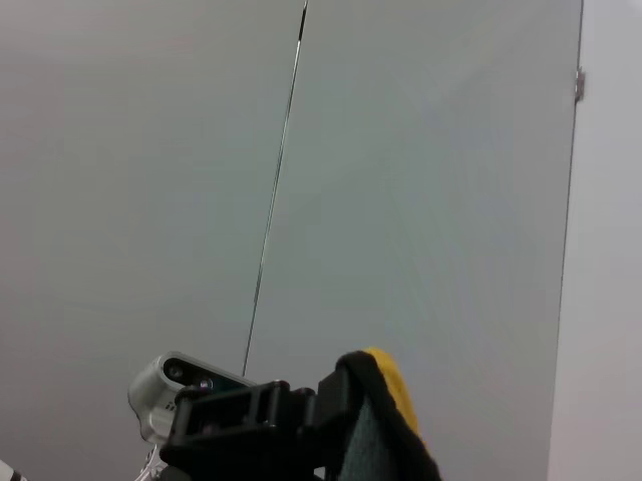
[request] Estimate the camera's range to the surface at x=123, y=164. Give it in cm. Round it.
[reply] roughly 74 cm
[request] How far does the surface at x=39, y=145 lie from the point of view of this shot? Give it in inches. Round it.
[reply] roughly 28 in
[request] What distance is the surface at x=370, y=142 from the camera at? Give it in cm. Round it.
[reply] roughly 84 cm
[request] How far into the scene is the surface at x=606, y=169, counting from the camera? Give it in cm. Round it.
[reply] roughly 87 cm
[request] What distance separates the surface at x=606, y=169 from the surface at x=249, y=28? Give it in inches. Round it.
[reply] roughly 21 in
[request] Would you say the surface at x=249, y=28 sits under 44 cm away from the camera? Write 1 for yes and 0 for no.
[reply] 0
